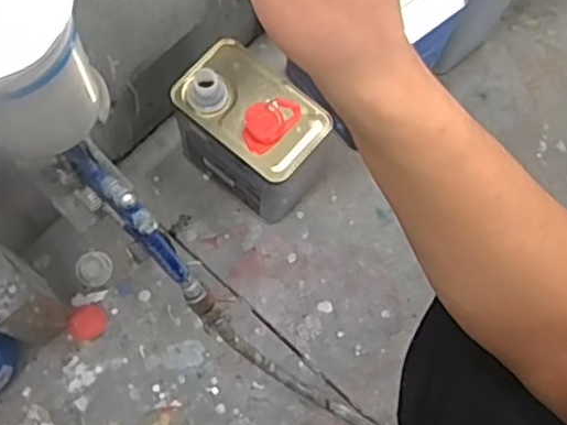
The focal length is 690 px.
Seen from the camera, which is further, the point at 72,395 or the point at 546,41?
the point at 546,41

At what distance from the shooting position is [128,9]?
69.6cm

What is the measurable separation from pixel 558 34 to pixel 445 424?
0.76 meters

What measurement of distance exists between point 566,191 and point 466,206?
71.0cm

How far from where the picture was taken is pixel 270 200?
88.4cm

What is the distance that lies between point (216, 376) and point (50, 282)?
24.2 centimetres

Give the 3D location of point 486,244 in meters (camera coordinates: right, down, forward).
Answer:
(0.102, 0.016, 0.348)

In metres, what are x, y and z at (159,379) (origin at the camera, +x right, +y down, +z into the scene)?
(-0.153, 0.205, 0.837)

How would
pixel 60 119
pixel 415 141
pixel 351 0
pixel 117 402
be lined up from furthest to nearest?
pixel 117 402 > pixel 60 119 > pixel 415 141 > pixel 351 0

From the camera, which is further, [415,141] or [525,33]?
[525,33]

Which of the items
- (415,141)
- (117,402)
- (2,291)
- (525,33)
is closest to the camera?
(415,141)

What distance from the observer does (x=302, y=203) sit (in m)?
0.92

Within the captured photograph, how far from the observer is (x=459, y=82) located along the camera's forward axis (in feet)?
3.33

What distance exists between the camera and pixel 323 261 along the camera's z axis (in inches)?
35.59

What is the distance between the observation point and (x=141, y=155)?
3.069ft

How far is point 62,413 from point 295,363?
0.957ft

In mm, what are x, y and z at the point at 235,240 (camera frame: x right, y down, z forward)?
(-64, 37, 905)

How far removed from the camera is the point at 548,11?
104.2cm

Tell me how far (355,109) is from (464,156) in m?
0.06

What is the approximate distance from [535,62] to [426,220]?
0.77 metres

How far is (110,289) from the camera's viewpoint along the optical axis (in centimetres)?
86.6

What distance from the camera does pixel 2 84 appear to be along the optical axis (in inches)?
15.22

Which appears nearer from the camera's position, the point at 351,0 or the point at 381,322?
the point at 351,0
